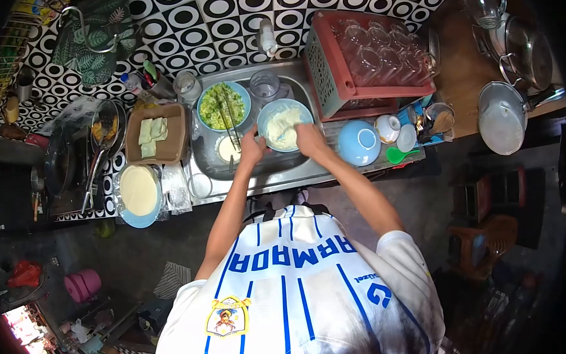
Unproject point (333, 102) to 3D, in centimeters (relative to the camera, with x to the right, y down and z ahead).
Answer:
(15.2, -21.8, 54.9)

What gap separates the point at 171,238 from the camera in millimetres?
1758

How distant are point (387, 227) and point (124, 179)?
95.6cm

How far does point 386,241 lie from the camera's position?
33.3cm

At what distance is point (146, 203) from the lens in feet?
2.149

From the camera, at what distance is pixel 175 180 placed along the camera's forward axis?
64.1 centimetres

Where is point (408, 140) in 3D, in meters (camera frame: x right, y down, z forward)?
(0.513, -0.141, 0.682)

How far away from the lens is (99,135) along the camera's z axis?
0.574 meters

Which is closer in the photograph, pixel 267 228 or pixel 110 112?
pixel 267 228

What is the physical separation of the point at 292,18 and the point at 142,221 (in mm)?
928

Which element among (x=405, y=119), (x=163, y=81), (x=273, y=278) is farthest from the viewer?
(x=405, y=119)

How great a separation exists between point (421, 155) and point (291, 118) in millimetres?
621

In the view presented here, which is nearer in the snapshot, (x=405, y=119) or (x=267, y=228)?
(x=267, y=228)

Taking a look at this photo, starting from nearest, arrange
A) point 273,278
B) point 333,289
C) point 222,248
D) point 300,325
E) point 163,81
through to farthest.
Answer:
1. point 300,325
2. point 333,289
3. point 273,278
4. point 222,248
5. point 163,81

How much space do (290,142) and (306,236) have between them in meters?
0.359

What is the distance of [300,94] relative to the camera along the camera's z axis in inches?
29.23

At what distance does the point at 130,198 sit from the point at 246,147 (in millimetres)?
585

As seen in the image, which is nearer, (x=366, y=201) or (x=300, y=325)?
(x=300, y=325)

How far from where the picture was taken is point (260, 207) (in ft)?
4.986

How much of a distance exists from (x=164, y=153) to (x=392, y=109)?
955 mm

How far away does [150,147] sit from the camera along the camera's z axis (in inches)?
26.08

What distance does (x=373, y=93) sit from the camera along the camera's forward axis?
1.571 ft

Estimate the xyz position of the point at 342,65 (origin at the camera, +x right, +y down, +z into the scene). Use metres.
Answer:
(0.154, -0.280, 0.431)
